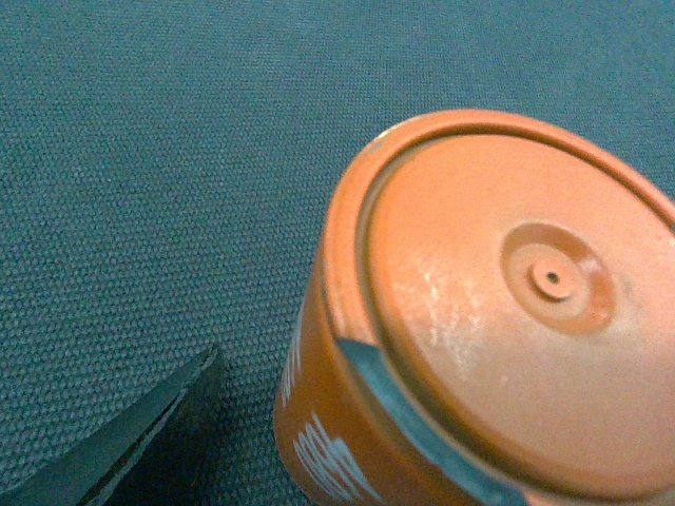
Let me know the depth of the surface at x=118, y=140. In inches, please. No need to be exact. Roughly 6 in
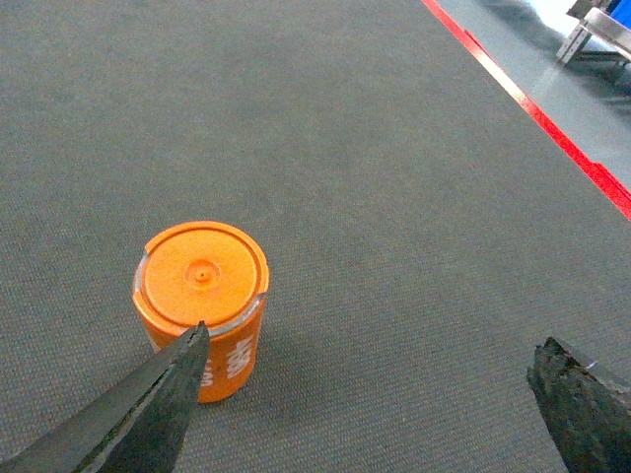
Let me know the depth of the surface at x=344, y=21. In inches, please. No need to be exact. Roughly 18 in
